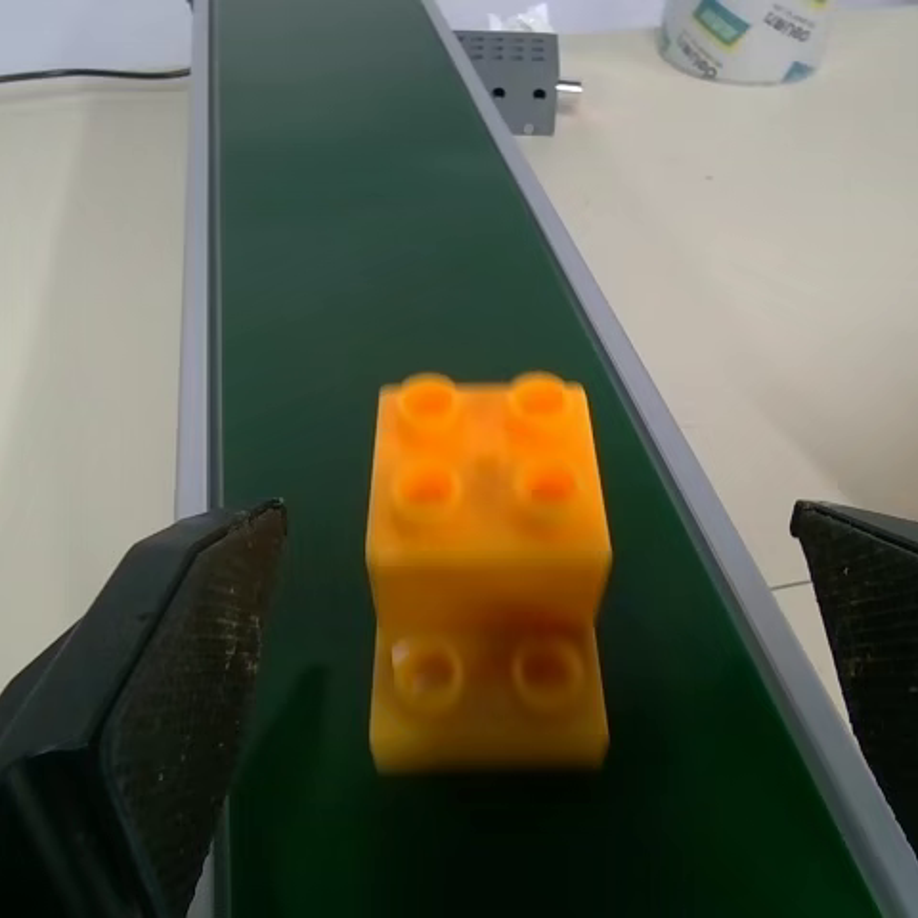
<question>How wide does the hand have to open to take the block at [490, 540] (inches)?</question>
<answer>It measures about 1.1 inches.</answer>
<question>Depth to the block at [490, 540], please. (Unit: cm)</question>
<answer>I'd say 8.8 centimetres.</answer>
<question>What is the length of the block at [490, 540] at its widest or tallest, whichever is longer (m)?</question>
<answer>My estimate is 0.048 metres.</answer>
